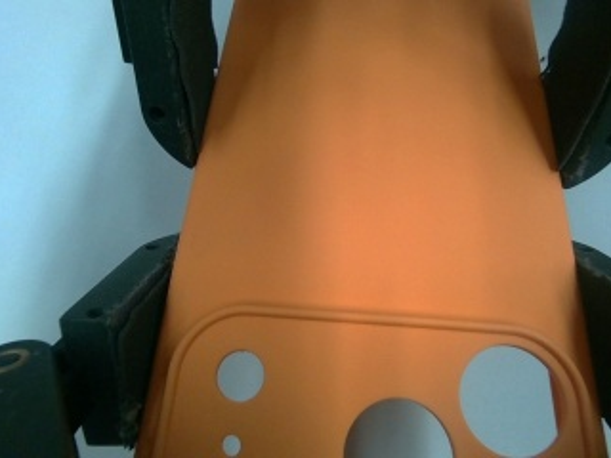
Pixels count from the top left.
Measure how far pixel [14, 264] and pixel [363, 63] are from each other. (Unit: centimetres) About 14.3 centimeters
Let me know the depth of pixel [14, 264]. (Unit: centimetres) About 15.4 centimeters
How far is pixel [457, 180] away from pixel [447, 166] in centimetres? About 0.3 centimeters
